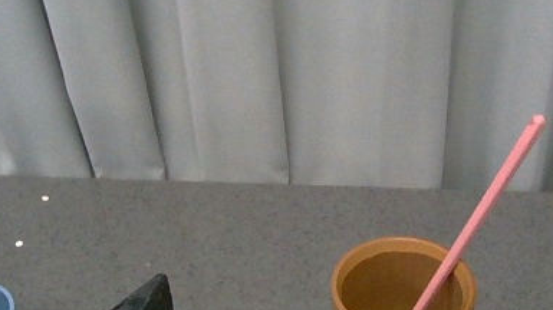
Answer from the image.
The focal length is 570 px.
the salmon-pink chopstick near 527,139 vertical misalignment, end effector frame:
2.8 inches down
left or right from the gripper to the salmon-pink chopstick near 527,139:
right
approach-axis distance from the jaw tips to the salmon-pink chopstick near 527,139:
7.4 inches
